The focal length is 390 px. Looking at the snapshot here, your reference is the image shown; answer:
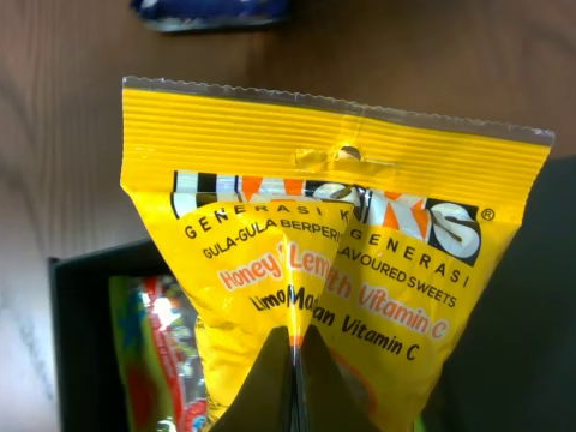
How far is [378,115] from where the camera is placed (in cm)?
10.1

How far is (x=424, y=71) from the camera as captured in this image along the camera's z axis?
32.0 cm

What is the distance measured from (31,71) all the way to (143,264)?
0.780ft

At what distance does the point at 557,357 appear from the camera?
0.251 meters

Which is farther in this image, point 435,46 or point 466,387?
point 435,46

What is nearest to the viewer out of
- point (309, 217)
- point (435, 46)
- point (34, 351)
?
point (309, 217)

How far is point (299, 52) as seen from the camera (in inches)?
13.12

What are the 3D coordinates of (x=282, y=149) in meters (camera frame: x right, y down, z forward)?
(-0.001, -0.018, 0.103)

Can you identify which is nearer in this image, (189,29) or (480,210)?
(480,210)

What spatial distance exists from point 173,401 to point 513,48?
37.2 cm

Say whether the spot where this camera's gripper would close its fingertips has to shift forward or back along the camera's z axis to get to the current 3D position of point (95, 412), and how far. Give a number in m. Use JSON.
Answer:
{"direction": "forward", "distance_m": 0.116}

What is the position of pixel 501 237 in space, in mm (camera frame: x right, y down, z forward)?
(58, 6, 106)

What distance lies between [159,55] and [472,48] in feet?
0.883

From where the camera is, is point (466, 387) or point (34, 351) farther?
point (34, 351)

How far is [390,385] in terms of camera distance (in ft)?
0.314

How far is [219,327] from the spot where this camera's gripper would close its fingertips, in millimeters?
19

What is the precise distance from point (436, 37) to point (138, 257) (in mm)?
295

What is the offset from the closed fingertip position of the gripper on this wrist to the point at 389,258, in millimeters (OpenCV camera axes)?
(26, -24, 4)

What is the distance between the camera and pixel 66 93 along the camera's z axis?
337mm

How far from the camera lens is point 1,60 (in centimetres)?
35.3

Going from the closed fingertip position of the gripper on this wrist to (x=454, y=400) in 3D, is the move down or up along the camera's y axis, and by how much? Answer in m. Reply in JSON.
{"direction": "down", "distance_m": 0.084}

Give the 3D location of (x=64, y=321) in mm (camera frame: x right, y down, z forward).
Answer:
(-119, 56, 205)

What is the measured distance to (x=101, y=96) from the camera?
333 millimetres

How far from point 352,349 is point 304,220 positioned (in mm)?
34

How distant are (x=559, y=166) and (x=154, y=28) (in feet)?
1.140

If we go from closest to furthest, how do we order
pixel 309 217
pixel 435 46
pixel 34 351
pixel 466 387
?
pixel 309 217 → pixel 466 387 → pixel 34 351 → pixel 435 46

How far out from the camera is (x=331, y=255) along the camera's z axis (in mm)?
94
